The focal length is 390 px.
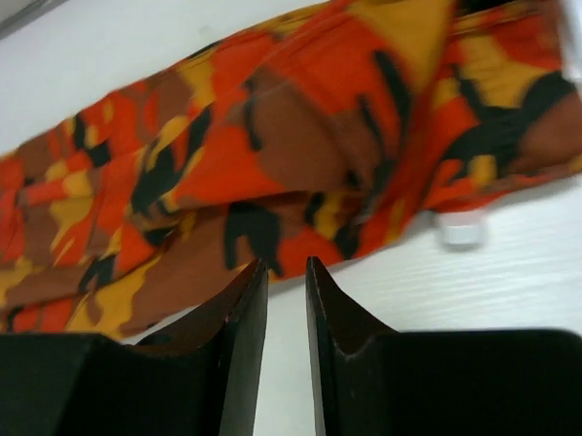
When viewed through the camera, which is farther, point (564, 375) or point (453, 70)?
point (453, 70)

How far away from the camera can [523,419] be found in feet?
0.09

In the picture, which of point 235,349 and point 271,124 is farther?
point 271,124

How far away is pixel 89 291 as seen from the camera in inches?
13.23

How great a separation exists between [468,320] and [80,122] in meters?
0.41

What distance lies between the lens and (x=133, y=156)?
34.7 cm

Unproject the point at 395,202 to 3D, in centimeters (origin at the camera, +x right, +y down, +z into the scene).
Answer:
(7.0, -1.0, 25.5)

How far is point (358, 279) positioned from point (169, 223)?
14.4 cm

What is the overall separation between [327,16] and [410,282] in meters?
0.18

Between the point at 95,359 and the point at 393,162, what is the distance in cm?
20.2

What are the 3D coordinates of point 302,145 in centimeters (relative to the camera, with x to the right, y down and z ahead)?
(0.7, -4.1, 21.4)

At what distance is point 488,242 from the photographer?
255mm

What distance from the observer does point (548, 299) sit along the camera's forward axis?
0.24 m

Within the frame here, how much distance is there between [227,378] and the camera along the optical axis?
0.278 feet

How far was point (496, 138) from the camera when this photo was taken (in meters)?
0.22

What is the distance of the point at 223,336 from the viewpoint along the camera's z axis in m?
0.08

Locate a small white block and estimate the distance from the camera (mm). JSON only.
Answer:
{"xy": [463, 231], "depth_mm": 244}

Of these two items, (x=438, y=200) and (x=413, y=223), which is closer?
(x=438, y=200)
